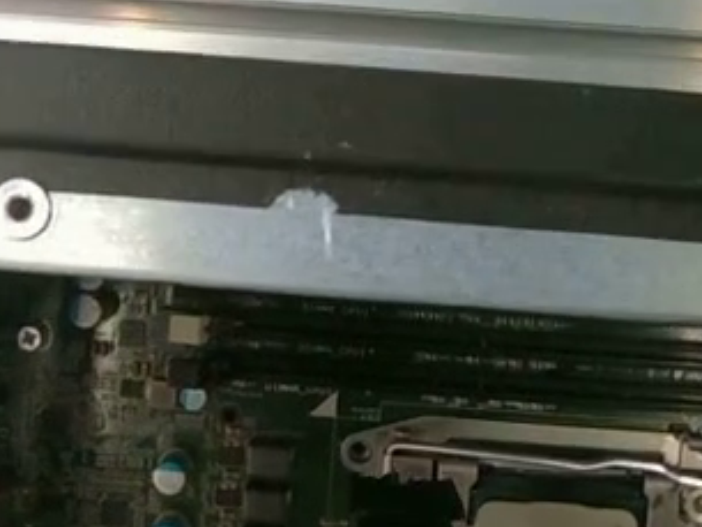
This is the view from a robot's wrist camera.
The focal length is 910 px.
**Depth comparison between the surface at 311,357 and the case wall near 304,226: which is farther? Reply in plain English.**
In this photo, of the surface at 311,357 and the case wall near 304,226, the more distant one is the surface at 311,357.

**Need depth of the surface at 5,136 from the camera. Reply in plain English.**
The distance from the camera to the surface at 5,136 is 0.074 m.

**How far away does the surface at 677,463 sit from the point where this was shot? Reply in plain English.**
The distance between the camera and the surface at 677,463 comes out to 0.229 m.

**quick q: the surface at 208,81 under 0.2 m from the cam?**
Yep.

